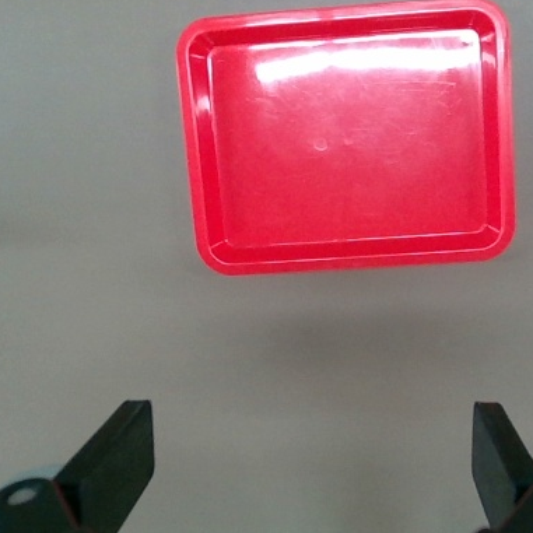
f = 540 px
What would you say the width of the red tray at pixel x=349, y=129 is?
Something like 34.2 centimetres.
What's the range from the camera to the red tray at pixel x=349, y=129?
It's about 59.1 centimetres away.
